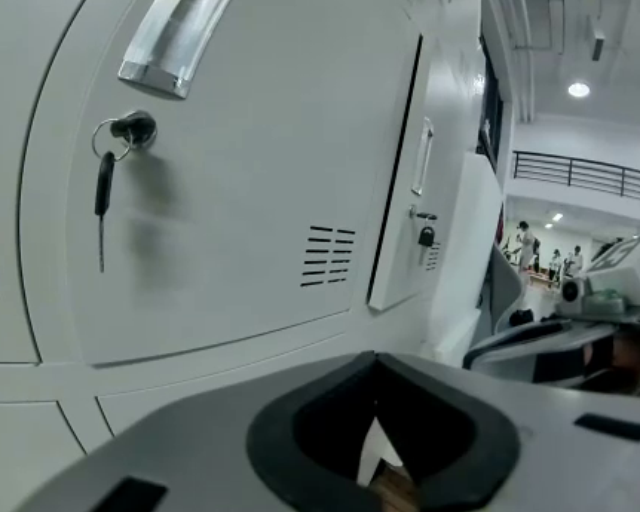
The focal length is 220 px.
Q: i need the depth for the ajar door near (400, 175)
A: Around 26.6 centimetres.
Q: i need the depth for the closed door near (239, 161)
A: Around 14.9 centimetres.
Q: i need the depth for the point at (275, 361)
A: Around 22.0 centimetres.
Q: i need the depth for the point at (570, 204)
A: Around 347.8 centimetres.
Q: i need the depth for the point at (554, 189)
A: Around 383.8 centimetres.
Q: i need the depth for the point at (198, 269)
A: Around 15.1 centimetres.
